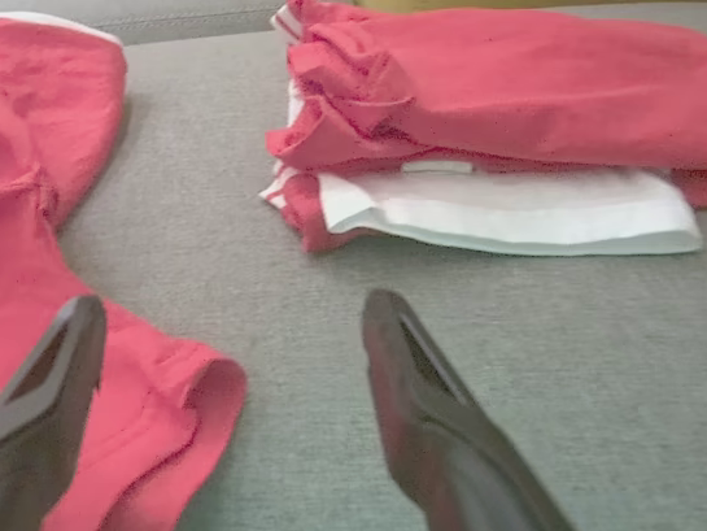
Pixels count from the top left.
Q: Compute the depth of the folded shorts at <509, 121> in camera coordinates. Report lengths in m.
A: 0.240 meters
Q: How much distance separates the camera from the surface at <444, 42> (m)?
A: 0.295 meters
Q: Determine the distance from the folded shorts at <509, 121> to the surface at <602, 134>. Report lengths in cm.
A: 3.5 centimeters
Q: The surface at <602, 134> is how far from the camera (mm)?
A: 249 millimeters
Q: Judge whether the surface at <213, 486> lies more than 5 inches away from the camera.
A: Yep
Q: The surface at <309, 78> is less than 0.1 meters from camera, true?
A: Nope
